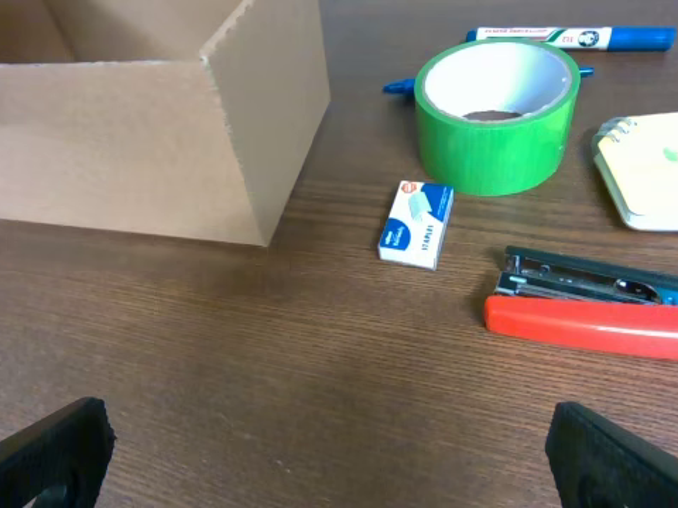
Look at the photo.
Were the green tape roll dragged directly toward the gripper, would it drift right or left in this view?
left
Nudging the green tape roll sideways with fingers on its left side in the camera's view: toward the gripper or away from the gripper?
away from the gripper
